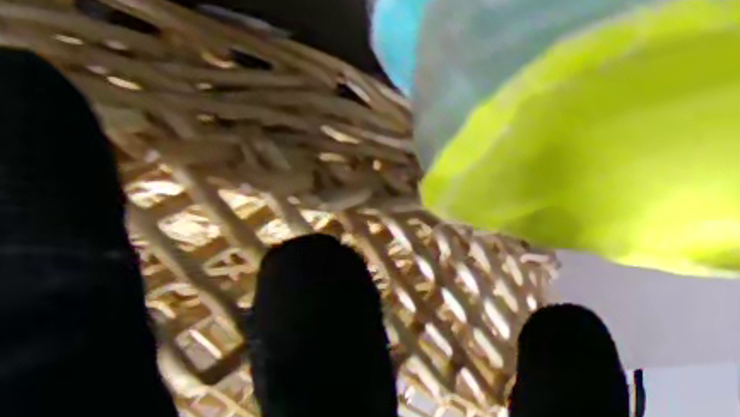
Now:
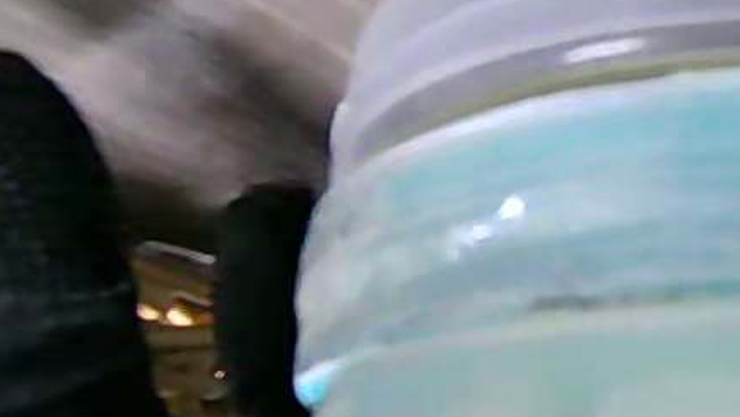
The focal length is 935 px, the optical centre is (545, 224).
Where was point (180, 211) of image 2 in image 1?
out of view
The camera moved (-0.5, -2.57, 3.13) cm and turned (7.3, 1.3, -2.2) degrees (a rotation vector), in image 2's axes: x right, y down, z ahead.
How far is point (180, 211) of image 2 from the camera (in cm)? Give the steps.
Match in image 1: out of view, so can't triangulate
Estimated depth ≈ 14.0 cm
